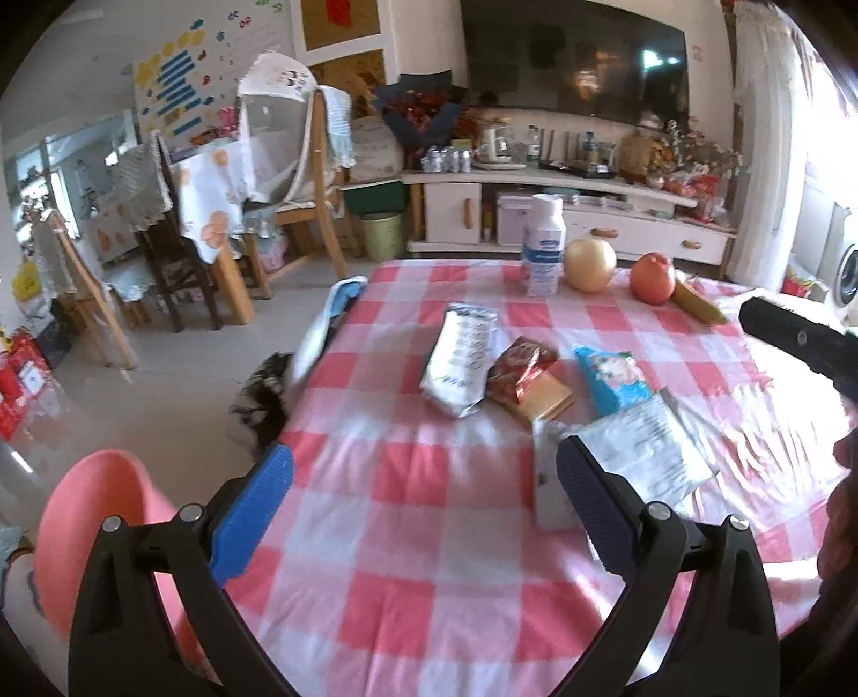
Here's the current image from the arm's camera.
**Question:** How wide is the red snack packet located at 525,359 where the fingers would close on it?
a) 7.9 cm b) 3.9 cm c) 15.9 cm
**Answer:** b)

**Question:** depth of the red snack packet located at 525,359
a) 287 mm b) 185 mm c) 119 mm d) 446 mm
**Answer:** a)

